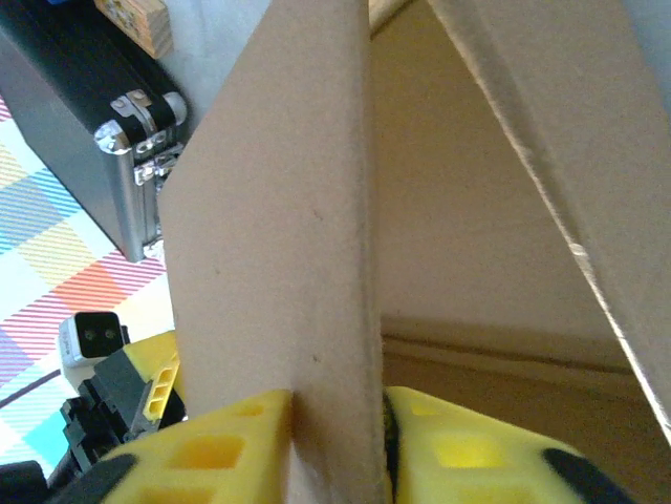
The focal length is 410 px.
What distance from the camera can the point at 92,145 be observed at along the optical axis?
10.50 inches

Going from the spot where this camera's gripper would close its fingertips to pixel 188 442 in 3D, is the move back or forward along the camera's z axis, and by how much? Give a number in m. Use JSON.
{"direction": "back", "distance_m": 0.023}

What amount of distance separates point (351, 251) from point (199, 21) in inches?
8.37

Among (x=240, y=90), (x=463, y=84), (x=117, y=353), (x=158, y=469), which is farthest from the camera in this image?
(x=117, y=353)

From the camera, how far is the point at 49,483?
1.040ft

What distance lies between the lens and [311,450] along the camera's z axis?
0.280 feet

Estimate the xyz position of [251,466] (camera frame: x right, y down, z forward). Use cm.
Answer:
(-1.2, 3.2, 6.1)

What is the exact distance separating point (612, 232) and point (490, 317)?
0.407 feet

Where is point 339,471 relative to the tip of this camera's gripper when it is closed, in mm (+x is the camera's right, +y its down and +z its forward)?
(0, 5, -17)

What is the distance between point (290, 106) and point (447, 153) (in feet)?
0.324

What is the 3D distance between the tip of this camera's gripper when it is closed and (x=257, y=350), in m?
0.027

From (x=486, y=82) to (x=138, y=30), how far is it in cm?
24.8

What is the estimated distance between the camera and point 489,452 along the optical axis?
0.223ft

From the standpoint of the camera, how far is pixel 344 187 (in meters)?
0.066

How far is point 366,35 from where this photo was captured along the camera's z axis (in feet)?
0.201

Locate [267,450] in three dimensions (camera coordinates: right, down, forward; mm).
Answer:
(-10, 32, 67)

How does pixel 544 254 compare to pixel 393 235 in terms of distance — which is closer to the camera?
pixel 544 254

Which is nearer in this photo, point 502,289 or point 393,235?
point 502,289

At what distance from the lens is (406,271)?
0.228 meters

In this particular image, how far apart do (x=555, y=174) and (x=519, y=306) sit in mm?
123

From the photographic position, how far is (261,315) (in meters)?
0.103

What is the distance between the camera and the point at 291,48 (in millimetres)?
77

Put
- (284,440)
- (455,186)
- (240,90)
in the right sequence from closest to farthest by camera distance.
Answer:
(284,440)
(240,90)
(455,186)

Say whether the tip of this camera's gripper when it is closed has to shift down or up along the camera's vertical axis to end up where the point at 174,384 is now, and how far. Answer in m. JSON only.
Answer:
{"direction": "down", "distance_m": 0.060}

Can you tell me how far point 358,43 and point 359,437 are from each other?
6.3 centimetres

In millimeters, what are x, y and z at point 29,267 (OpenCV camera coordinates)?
(-502, 23, 681)

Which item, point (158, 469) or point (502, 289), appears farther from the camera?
point (502, 289)
